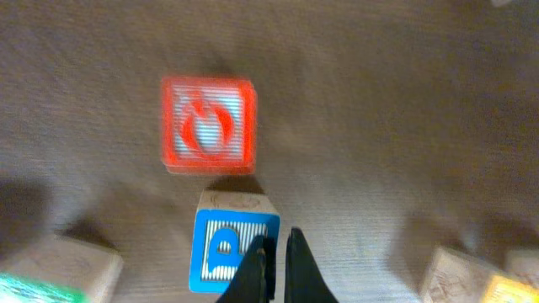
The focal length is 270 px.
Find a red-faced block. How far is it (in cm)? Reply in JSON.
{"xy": [208, 104], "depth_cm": 9.3}
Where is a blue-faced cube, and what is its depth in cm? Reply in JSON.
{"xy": [237, 215], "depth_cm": 9.3}
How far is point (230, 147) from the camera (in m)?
0.10
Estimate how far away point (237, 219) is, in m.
0.09
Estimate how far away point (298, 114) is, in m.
0.13
